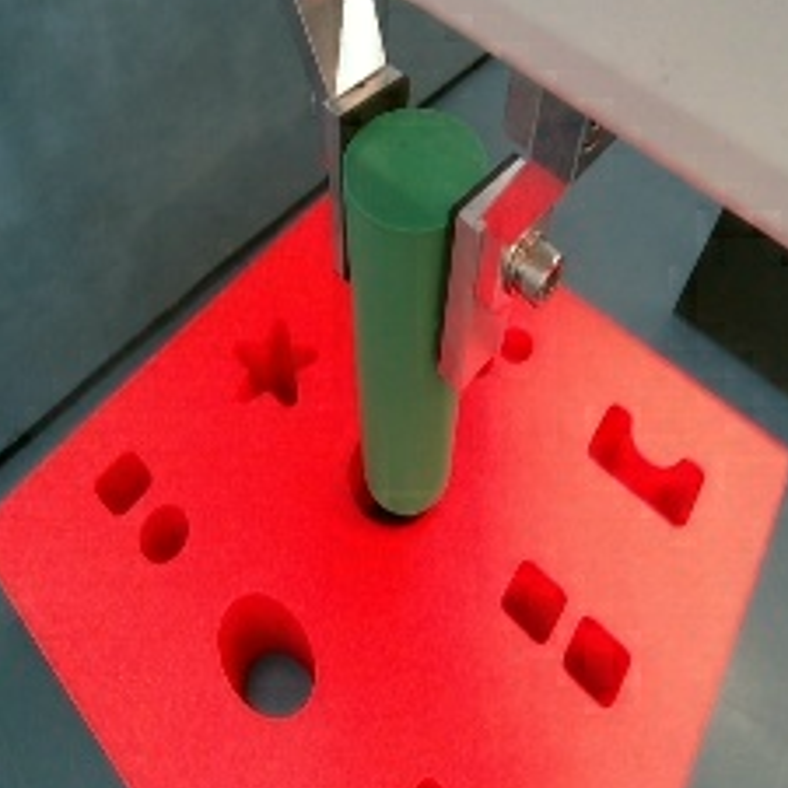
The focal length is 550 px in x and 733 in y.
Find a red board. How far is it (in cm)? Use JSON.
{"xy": [537, 660], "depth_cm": 18.4}
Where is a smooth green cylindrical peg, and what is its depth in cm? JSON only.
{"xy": [404, 176], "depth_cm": 12.3}
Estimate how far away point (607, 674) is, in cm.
19.4
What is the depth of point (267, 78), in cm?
33.6
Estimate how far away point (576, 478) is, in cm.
21.6
